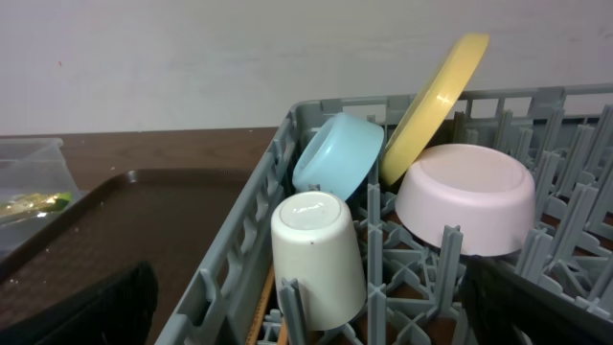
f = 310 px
Which is farther out, the surface at 528,74 or the surface at 300,298?
the surface at 528,74
Is the surface at 43,141 more distant from the camera than 0.9 m? (yes/no)
no
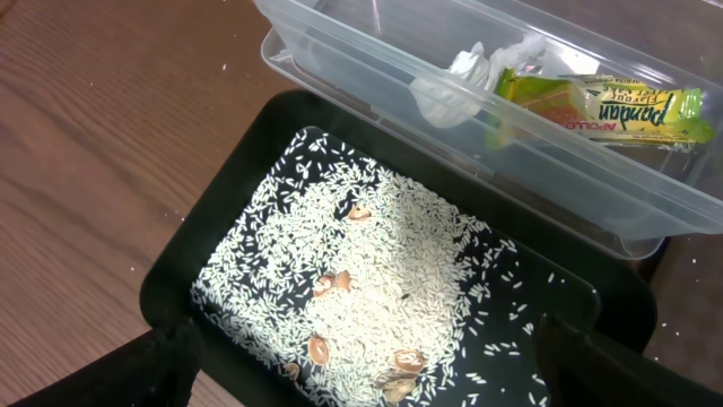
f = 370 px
Which is farther out, the surface at 133,369 or the surface at 403,277?
the surface at 403,277
Is the surface at 19,237 more distant from the camera than 0.1 m? (yes/no)
yes
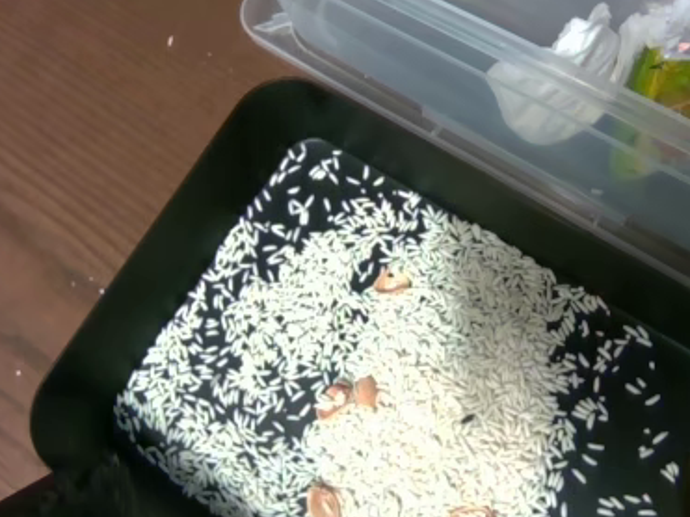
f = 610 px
Which is farther out, the surface at 75,149 or the surface at 590,328?
the surface at 75,149
Is the surface at 53,398 more distant from the camera than 0.1 m? (yes/no)
yes
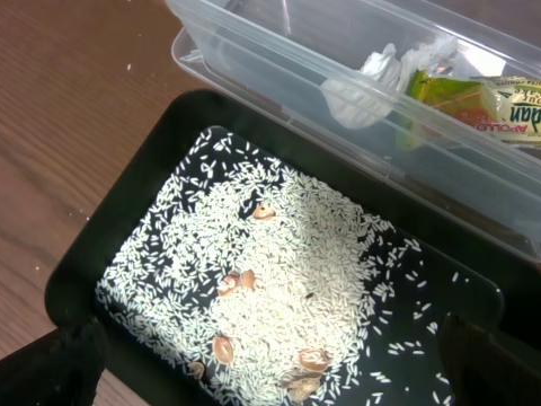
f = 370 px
Is the surface at 417,261 more distant from the camera than 0.1 m? (yes/no)
yes
